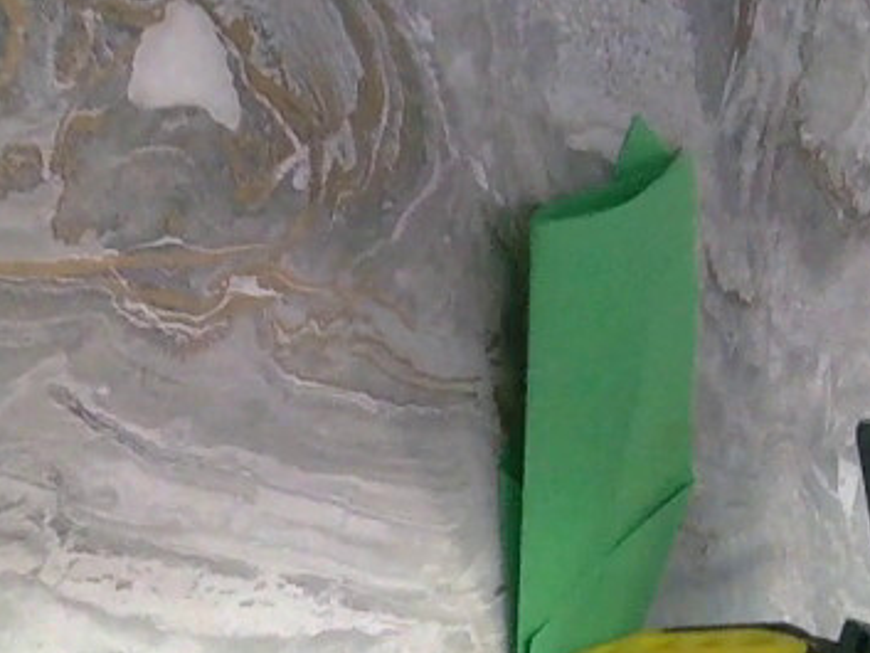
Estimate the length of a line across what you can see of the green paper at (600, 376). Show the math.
Actual size ≈ 12.3 cm
Opposite edges: (592, 643), (607, 183)
Size in pixels = √((607 − 592)² + (643 − 183)²) = 460 px
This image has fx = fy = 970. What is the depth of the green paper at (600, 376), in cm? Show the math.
Depth = focal length × actual size / size in pixels = 970 × 12.3 / 460 = 25.9 cm
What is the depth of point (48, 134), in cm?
13.6
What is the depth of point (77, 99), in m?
0.139
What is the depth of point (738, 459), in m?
0.320
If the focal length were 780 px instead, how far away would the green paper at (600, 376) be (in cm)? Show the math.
Depth = focal length × actual size / size in pixels = 780 × 12.3 / 460 = 20.9 cm
